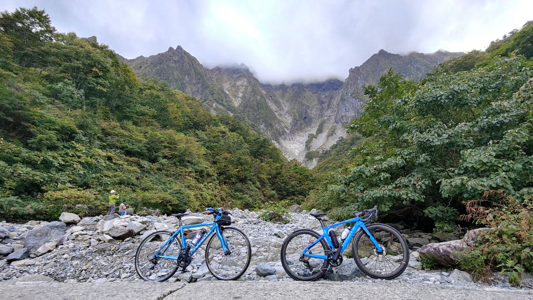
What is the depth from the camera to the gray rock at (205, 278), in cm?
356.2
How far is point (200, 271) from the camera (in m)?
3.69
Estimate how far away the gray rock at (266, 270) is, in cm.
363.1
